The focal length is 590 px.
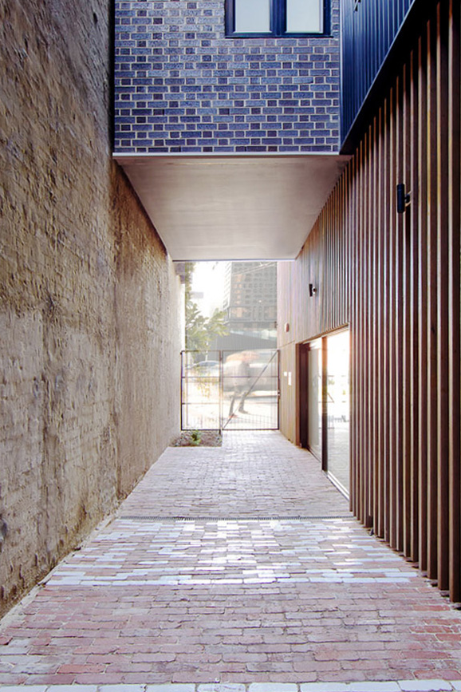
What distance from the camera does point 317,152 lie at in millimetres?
6209

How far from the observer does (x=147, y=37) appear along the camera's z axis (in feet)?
20.4

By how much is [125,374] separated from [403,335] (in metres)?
3.72

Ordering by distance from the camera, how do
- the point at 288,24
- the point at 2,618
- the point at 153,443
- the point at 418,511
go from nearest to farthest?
the point at 2,618, the point at 418,511, the point at 288,24, the point at 153,443

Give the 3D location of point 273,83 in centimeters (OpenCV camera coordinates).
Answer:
(44, -270, 624)

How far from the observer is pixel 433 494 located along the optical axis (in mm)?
3918

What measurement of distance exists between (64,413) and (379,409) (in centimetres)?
275

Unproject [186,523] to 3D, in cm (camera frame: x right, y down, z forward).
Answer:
(-43, 175, 573)

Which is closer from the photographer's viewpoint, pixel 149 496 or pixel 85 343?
pixel 85 343

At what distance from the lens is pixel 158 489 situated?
7.64m

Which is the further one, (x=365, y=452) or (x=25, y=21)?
(x=365, y=452)

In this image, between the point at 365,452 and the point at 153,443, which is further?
the point at 153,443

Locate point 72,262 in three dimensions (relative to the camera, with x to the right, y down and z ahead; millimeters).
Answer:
(-1277, -672, 4846)

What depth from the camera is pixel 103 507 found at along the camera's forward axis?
580 centimetres

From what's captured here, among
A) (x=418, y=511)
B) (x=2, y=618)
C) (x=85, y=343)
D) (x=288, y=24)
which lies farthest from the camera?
(x=288, y=24)

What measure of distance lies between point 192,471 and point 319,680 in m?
6.61

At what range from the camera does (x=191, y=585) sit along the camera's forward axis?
385cm

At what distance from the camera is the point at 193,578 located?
400cm

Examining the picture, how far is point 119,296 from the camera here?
6831 mm

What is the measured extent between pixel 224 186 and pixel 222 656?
226 inches

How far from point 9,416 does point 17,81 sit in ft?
6.66

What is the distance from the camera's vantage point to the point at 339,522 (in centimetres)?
573

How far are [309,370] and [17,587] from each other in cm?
898
